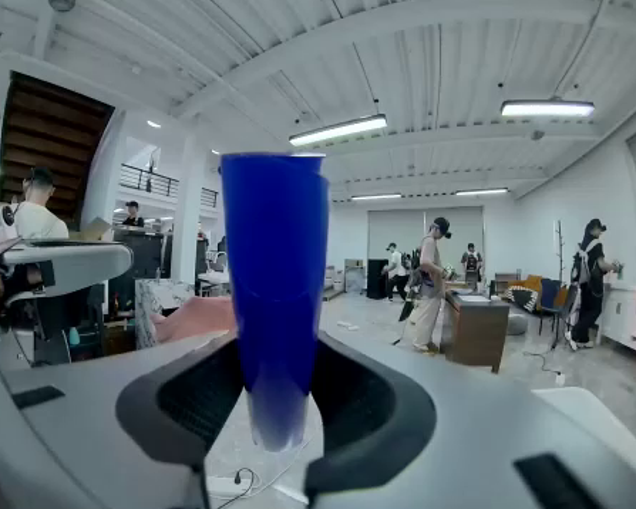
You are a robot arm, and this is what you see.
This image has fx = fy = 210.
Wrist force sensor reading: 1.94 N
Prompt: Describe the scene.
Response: A gripper holds a blue, cup-like object in the foreground of a large white room with a ribbed ceiling and long lights. Several people are standing or working around the room, with desks, chairs and other furniture nearby.

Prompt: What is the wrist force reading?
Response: The wrist force sensor reads 1.94 N.

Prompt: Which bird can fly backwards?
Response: The hummingbird

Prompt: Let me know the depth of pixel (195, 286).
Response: 8.7 feet.

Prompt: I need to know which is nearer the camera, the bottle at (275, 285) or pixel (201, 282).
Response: The bottle at (275, 285).

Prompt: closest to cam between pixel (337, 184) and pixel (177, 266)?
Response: Pixel (177, 266).

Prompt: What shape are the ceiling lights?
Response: The ceiling lights are long and rectangular.

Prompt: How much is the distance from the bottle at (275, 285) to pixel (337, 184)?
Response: 17.5 feet.

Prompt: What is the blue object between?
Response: The gripper's two dark fingers

